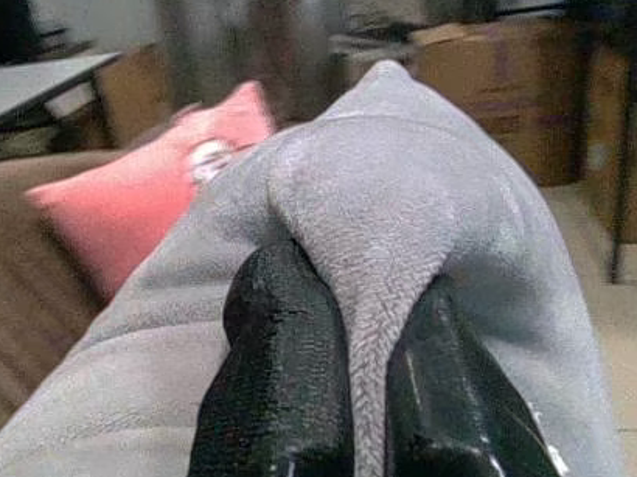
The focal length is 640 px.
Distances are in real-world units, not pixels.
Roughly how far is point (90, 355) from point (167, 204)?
1.848 ft

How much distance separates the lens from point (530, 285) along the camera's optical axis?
0.361 ft

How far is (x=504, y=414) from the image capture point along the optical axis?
0.06m

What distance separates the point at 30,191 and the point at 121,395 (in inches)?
25.22

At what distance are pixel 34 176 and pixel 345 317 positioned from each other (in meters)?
0.78

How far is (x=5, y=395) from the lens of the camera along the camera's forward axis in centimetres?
61.1

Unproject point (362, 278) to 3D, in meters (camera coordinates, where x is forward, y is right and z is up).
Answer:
(0.073, 0.005, -0.005)

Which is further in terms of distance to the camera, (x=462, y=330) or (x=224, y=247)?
(x=224, y=247)

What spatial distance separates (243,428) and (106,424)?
0.174 feet

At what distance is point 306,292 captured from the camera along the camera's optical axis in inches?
2.85

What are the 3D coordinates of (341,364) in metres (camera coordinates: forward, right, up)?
(0.067, 0.002, -0.013)

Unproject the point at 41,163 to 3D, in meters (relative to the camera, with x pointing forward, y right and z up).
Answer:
(0.789, -0.352, 0.095)

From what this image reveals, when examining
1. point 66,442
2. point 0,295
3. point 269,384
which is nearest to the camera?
point 269,384

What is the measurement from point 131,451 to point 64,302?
2.177 ft

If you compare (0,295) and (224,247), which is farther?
(0,295)

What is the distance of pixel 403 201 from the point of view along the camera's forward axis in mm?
81

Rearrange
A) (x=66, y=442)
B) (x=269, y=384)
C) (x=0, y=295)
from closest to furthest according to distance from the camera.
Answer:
(x=269, y=384), (x=66, y=442), (x=0, y=295)

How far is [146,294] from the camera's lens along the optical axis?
0.13 metres

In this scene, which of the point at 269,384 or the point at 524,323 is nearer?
the point at 269,384

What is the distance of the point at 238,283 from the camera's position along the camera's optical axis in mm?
77

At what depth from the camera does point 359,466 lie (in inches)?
2.59

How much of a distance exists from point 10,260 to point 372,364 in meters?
0.70

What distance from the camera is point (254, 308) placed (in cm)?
7.1
